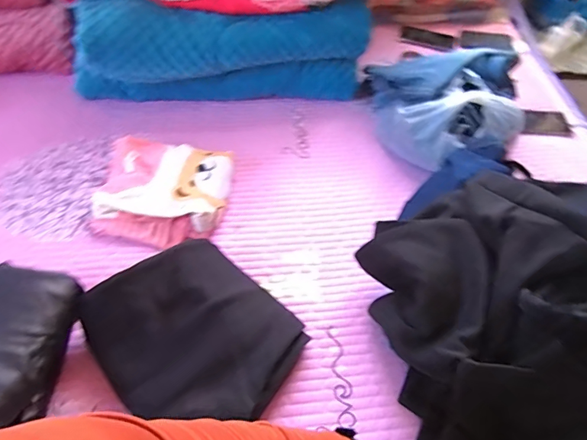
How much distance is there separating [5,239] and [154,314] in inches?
14.07

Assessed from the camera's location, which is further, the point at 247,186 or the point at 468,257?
the point at 247,186

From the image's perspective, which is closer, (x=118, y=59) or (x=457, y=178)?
(x=457, y=178)

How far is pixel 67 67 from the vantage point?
3.461 feet

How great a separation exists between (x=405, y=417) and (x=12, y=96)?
1095mm

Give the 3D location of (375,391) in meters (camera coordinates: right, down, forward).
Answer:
(0.116, 0.243, 0.624)

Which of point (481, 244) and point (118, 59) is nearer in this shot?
point (481, 244)

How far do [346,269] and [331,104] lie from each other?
474mm

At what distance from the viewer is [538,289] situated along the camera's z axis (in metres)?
0.550

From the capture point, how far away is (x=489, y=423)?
529 millimetres

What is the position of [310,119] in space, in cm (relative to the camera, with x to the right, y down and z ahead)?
(3.9, -23.5, 102.4)

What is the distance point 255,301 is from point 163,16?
624mm

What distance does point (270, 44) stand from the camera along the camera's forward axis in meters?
0.925

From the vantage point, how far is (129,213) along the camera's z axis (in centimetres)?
76.6

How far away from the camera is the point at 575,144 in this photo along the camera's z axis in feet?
3.295

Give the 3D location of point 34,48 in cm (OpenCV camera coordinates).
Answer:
(-60.0, -39.7, 101.9)

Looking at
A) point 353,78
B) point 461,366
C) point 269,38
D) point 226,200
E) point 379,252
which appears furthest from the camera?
point 353,78

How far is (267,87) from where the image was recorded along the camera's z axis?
1030mm

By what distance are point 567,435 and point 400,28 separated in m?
1.118

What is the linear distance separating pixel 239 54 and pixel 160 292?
552 millimetres

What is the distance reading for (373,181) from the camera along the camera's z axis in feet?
2.952

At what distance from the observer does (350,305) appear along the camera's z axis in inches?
27.81

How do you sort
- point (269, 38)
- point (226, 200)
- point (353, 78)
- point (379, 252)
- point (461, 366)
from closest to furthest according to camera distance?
1. point (461, 366)
2. point (379, 252)
3. point (226, 200)
4. point (269, 38)
5. point (353, 78)
